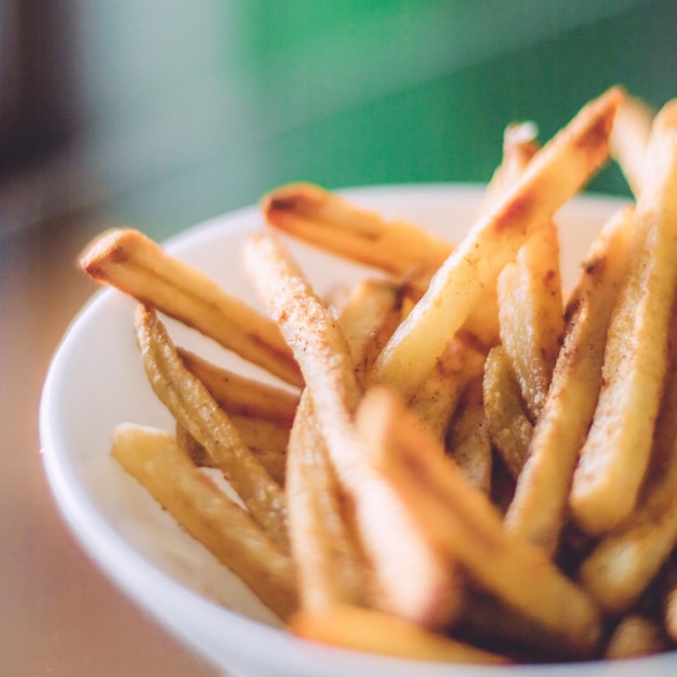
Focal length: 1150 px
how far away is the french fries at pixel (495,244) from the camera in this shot 23.1cm.
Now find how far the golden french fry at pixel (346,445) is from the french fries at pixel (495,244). 5.9cm.
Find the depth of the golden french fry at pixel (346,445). 19.5cm.
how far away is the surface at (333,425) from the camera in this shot 20.0cm.
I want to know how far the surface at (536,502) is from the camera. 19.9cm.
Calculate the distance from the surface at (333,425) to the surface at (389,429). 2.8cm.
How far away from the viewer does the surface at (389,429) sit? 17.3cm.
